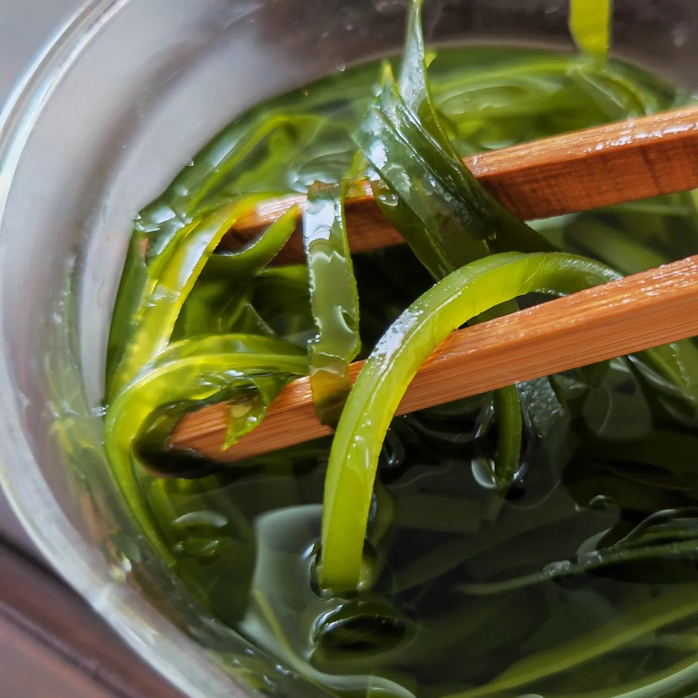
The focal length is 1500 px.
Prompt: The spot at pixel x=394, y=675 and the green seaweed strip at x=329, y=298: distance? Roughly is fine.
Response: ~2 inches

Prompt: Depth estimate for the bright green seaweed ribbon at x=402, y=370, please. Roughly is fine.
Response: ~7 inches

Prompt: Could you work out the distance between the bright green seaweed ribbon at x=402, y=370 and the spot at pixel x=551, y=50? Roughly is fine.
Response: ~4 inches

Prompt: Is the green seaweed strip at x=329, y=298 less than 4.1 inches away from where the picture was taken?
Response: No

